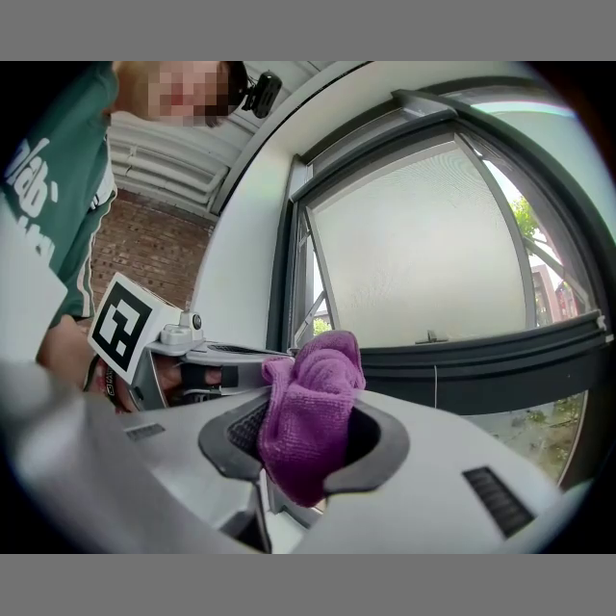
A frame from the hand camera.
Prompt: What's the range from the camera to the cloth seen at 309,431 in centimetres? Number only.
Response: 6

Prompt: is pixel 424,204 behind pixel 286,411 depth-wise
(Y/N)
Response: Y

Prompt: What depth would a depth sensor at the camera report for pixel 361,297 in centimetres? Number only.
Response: 55

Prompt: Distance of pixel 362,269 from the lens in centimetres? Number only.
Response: 54

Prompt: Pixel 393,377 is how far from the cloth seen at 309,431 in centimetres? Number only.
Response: 23

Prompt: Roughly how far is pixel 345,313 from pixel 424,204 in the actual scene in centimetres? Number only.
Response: 52

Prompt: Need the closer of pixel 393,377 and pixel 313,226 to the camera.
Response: pixel 393,377

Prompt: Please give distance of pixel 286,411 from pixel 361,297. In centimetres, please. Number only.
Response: 54

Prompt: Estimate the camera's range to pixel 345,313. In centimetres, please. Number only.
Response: 60

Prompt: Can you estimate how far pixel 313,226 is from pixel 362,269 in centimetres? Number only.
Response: 33

